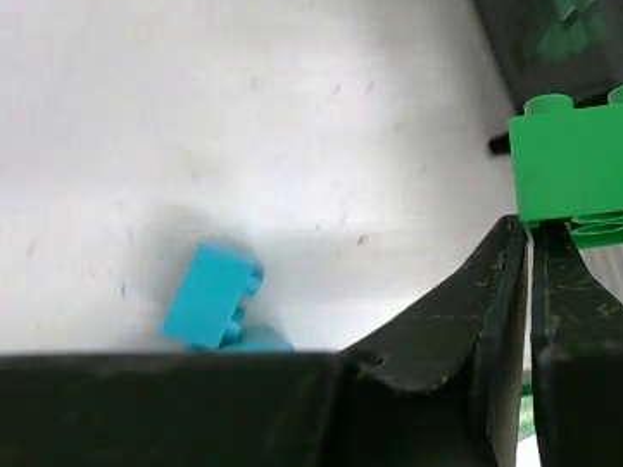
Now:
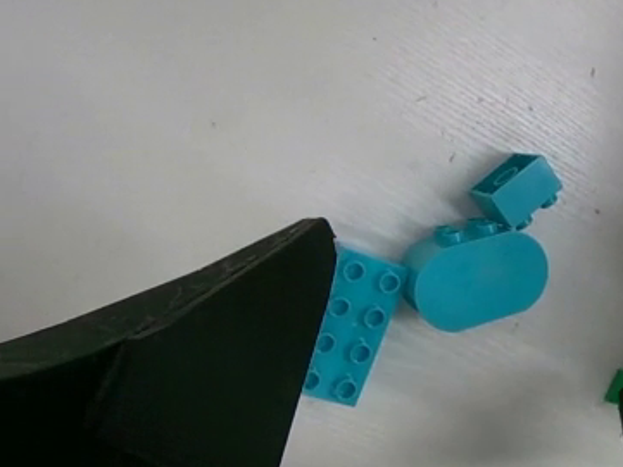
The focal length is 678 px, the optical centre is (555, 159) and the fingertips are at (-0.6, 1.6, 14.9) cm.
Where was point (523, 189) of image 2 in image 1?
[201, 298]
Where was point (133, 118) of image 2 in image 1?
out of view
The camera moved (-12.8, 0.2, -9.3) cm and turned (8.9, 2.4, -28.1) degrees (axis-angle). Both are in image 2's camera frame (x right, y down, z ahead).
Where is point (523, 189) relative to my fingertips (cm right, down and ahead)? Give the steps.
Same point in image 1: (201, 298)
Lens distortion: small
Corrected for the turn = (201, 298) rotated by (-8.9, -2.4, 28.1) degrees = (105, 209)
Parallax in x = 105 − 523 = -418 px
Pixels from centre = 105 − 555 = -450 px
Depth = (focal length × move right − pixels from centre × move ahead) / parallax = (678 × (-12.8) − (-450) × (-9.3)) / (-418) = (-8678.4 − 4185) / (-418) = -12863.4 / (-418) = 30.8 cm
Right of the camera = (x − centre x) × depth / focal length = (523 − 555) × 30.8 / 678 = -1.5 cm
Down from the camera = (y − centre y) × depth / focal length = (189 − 159) × 30.8 / 678 = 1.4 cm
Offset = (right, down, depth) − fingertips = (-1.5, 1.4, 30.8) − (-0.6, 1.6, 14.9) = (-0.9, -0.2, 15.9) cm
Between the fingers? no
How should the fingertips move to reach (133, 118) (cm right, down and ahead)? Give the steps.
Same point in image 1: out of view, so can't triangulate
Depth by eye ≈ 26.5 cm
Right of the camera ≈ -16.7 cm
Down from the camera ≈ -1.6 cm
Offset = (right, down, depth) − fingertips = (-16.7, -1.6, 26.5) − (-0.6, 1.6, 14.9) = (-16.1, -3.2, 11.6) cm
Between the fingers? no
